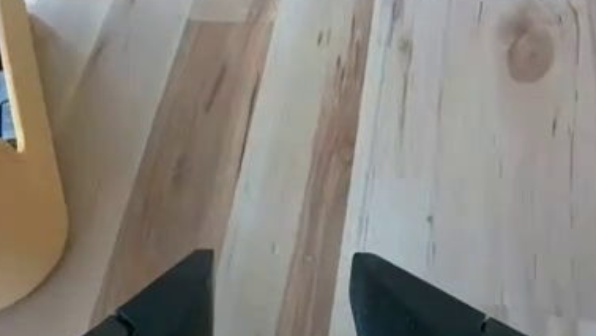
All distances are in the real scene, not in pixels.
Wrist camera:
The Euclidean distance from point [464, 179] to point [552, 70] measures 6.3 cm.
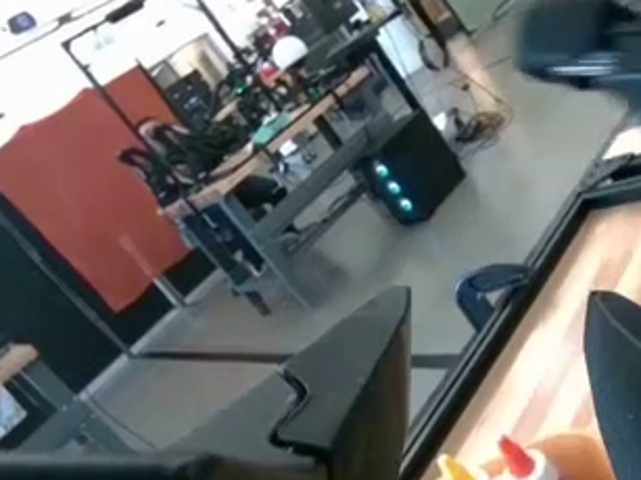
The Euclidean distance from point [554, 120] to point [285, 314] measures 195.0 cm.
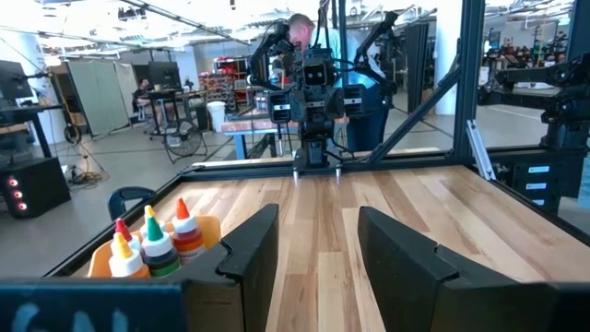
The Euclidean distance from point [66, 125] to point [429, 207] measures 489.3 cm.
